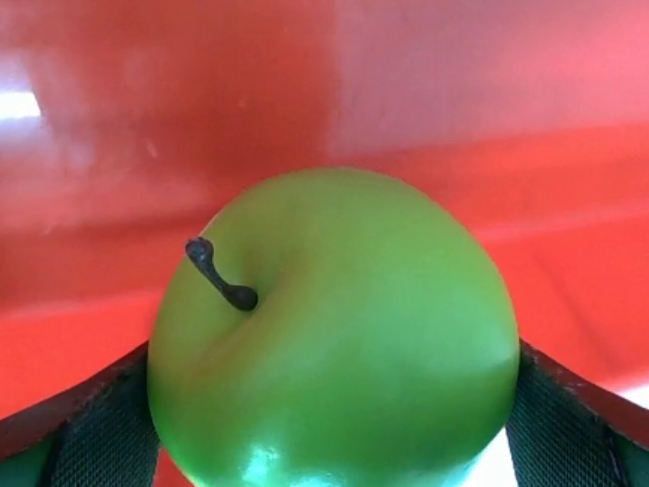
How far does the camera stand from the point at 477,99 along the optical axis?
0.609 ft

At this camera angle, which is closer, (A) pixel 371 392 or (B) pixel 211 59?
(A) pixel 371 392

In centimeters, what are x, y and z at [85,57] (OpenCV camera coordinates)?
(-5.7, -4.5, 14.2)

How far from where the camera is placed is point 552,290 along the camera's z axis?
20.9cm

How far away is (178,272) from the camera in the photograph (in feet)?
0.416

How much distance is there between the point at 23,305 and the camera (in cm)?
18.0

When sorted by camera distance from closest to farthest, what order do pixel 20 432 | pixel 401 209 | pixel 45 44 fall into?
pixel 20 432
pixel 401 209
pixel 45 44

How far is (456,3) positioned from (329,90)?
0.042 meters

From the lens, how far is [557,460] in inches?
3.95

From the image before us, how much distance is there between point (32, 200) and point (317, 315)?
0.102m

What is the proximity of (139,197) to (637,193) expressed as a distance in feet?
0.636

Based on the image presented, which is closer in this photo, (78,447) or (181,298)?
(78,447)

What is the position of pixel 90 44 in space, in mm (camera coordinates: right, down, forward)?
(-56, -47, 141)

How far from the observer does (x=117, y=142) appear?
15.9cm

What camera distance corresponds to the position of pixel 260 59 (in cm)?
15.6

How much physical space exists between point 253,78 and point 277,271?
2.71 inches

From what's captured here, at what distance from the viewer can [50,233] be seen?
6.68 inches

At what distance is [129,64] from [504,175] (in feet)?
0.431

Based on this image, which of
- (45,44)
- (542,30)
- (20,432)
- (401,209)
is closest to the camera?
(20,432)

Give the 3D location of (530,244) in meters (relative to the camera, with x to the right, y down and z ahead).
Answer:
(0.080, 0.000, 0.224)

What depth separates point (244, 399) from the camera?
0.335 feet

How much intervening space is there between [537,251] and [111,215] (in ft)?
0.504
